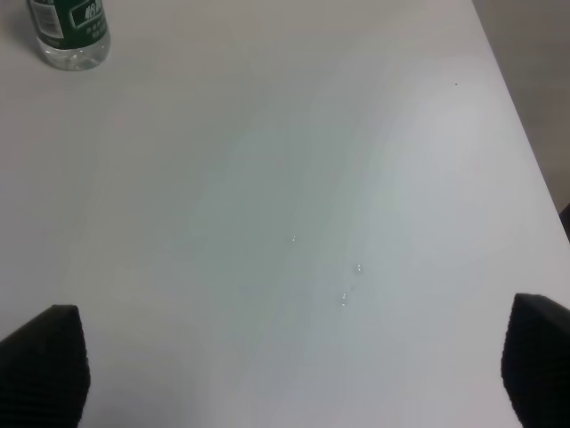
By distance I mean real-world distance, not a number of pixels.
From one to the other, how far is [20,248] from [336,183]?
0.746ft

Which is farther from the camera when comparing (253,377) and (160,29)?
(160,29)

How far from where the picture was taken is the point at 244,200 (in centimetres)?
40.4

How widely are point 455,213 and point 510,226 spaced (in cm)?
4.2

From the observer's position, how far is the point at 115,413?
310 mm

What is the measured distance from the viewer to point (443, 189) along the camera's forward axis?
0.429 m

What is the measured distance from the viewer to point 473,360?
1.150ft

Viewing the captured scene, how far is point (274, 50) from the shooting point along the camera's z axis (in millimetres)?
504

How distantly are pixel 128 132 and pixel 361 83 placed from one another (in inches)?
8.16

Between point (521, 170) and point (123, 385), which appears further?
point (521, 170)

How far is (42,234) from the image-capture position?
0.371m

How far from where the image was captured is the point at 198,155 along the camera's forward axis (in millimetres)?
424

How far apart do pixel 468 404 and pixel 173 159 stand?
0.879 ft

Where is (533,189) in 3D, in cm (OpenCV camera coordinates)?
(19.7, -2.0, 43.7)

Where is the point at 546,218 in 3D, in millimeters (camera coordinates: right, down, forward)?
(200, 3, 422)

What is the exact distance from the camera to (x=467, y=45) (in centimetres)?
53.5

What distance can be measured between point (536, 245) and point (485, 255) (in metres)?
0.042

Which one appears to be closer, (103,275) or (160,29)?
(103,275)

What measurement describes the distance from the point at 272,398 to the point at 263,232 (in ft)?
0.383

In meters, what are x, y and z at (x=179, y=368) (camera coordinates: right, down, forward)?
(-0.064, 0.092, 0.328)

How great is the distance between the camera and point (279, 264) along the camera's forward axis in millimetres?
376
